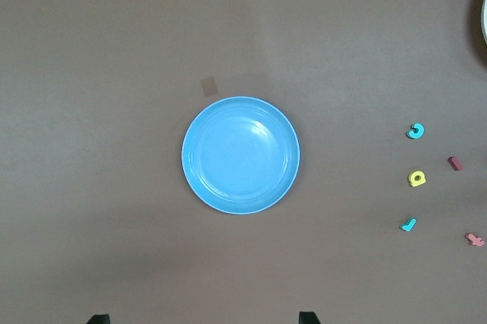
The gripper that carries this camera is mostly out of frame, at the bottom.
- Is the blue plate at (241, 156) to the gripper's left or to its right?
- right
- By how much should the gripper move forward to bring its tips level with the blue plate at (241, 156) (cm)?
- about 39.7 centimeters
